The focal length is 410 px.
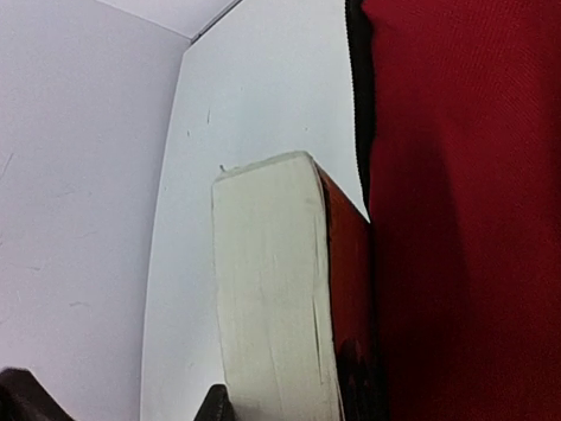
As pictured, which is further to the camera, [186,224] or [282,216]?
[186,224]

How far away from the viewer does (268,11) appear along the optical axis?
50.1 cm

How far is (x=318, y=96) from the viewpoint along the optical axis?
1.249 ft

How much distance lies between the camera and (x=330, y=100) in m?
0.366

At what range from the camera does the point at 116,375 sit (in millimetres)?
596

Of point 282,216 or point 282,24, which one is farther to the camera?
point 282,24

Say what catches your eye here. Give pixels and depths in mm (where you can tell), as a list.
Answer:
- cream page block [269, 314]: 82 mm
- bag [524, 208]

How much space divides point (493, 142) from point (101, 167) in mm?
641

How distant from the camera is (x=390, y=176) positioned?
13.8cm

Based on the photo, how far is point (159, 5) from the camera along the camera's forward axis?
663 mm

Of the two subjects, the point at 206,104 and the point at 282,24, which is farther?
the point at 206,104

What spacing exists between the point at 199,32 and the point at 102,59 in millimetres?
202

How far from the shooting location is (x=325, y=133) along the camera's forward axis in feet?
1.189

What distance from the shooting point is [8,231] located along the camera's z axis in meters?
0.524

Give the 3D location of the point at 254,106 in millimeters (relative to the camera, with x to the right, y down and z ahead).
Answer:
(-32, -124, 475)

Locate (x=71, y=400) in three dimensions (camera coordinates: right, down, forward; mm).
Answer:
(-331, 299, 542)

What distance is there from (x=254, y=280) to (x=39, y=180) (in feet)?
1.997
